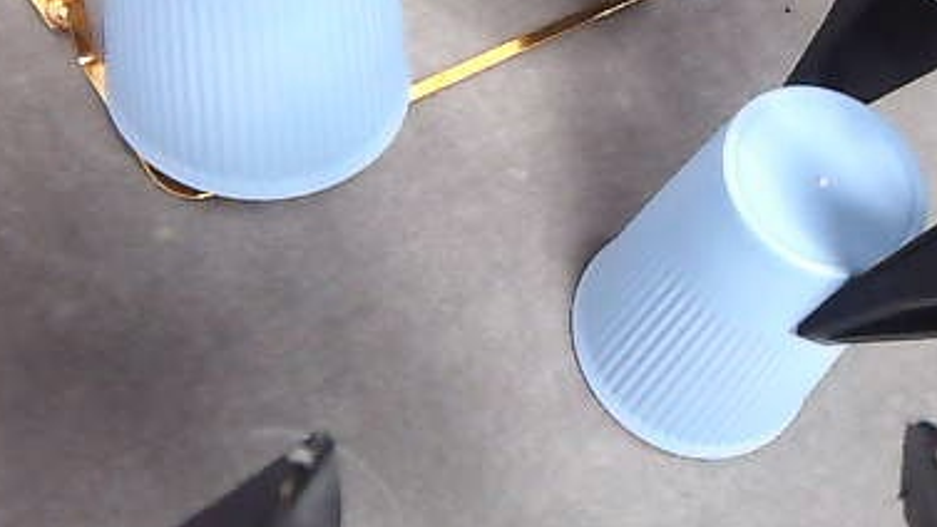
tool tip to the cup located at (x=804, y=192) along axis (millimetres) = 148
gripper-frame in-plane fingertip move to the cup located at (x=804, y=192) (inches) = right 1.7, then down 0.9
